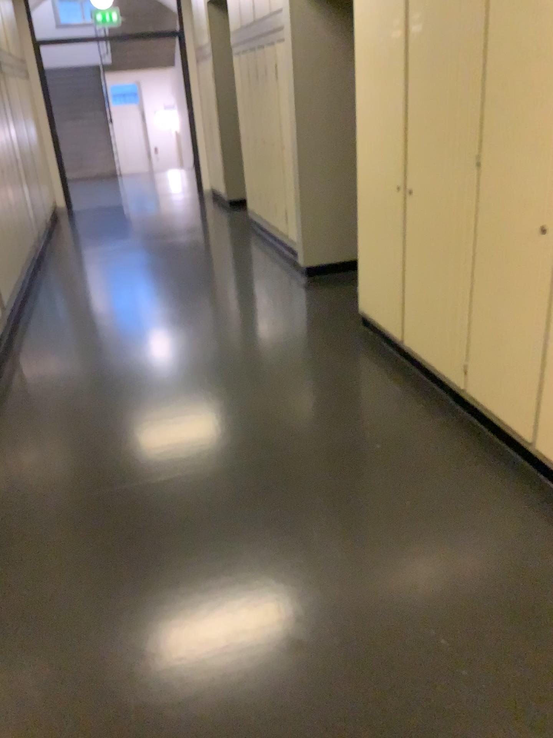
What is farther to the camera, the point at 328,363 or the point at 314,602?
the point at 328,363

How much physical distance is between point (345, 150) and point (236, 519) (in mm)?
3496

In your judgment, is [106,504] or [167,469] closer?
[106,504]

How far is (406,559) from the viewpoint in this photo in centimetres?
203

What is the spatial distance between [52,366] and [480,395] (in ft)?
8.23

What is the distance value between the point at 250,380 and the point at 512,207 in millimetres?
1662

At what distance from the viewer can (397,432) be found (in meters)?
2.76

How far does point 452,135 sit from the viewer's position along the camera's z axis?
8.27 feet

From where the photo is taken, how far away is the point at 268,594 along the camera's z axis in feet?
6.37

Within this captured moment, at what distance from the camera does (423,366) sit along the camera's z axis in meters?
3.19

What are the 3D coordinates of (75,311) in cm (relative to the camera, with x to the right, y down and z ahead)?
(-151, -37, 464)

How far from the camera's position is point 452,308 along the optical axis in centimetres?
277

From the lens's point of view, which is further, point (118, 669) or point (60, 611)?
point (60, 611)

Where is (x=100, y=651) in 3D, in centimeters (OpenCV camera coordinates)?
(-50, 84, 178)

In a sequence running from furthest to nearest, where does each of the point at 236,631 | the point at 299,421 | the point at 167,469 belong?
the point at 299,421
the point at 167,469
the point at 236,631

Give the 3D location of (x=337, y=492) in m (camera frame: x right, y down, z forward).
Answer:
(0.24, 0.51, 2.39)

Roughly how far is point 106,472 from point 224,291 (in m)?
2.43

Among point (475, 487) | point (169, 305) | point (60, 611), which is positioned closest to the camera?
point (60, 611)

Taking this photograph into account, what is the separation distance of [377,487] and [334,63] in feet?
11.4

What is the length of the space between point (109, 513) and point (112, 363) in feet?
4.93

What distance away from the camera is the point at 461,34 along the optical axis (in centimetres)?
235

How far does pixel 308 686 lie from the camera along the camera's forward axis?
1.63m

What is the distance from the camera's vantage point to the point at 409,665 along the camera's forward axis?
166cm
